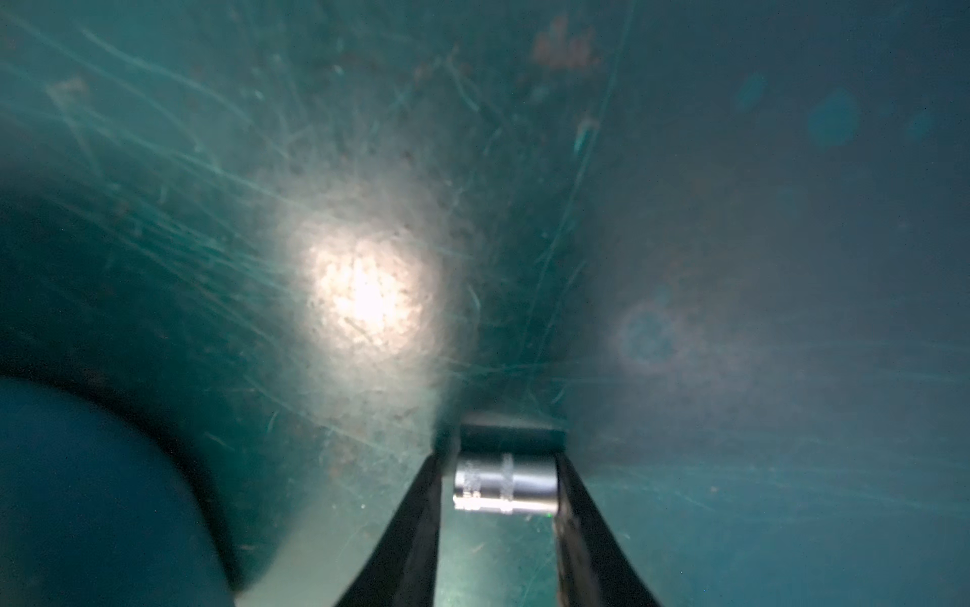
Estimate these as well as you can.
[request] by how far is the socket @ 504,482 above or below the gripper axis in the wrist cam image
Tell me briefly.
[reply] You need 12 mm up.
